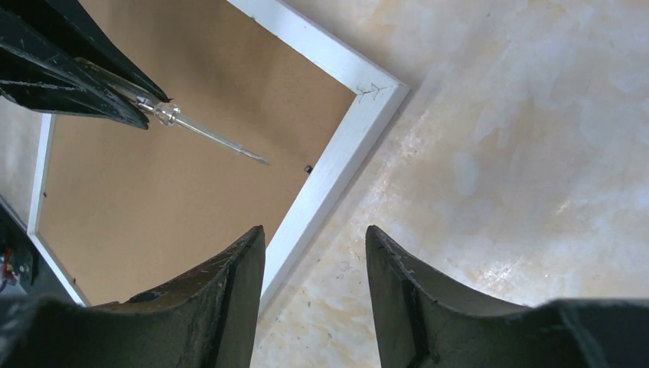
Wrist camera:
How far into the scene is pixel (354, 21), counting from the camera?
20.9 centimeters

Is pixel (163, 271) at less than 70 centimeters from the camera? Reply YES or NO.
YES

the camera and pixel (190, 122) more than 9 centimeters apart? Reply YES or NO.
YES

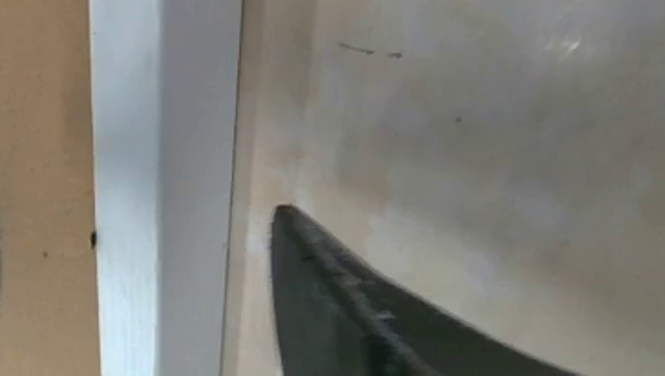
How far into the scene is pixel (143, 274), counting from the camera?
16.6 centimeters

Is pixel (209, 135) at less than 8.9 centimeters from the camera? Reply YES or NO.
NO

the camera and pixel (137, 148) more than 30 centimeters apart? Reply YES or NO.
NO

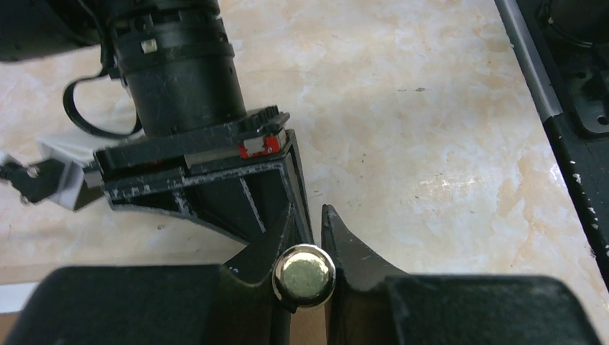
How far into the scene is pixel (142, 225), counting from the camera?
24.0 centimeters

Is pixel (337, 223) at less than 20 centimeters from the camera? Reply YES or NO.
YES

the camera and pixel (569, 239) more than 9 centimeters apart? Reply YES or NO.
YES

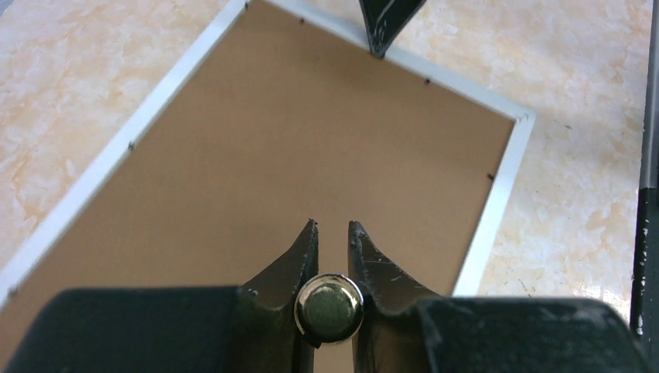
How far into the scene is pixel (608, 249), counting from the camera?
33.0 centimeters

Is pixel (388, 240) at less than 20 centimeters from the camera? Reply YES or NO.
NO

the camera and pixel (363, 257) more than 5 centimeters apart? Reply YES or NO.
YES

